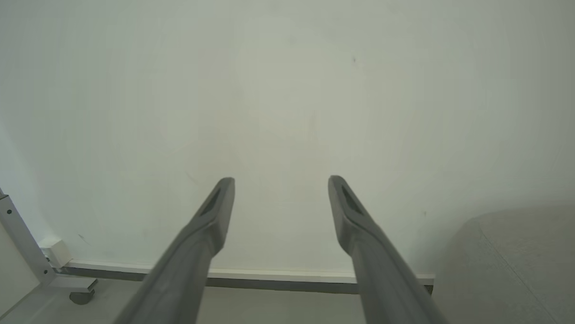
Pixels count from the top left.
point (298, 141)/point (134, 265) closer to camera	Point (298, 141)
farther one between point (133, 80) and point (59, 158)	Point (59, 158)
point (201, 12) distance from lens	45 centimetres
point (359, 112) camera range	45 centimetres
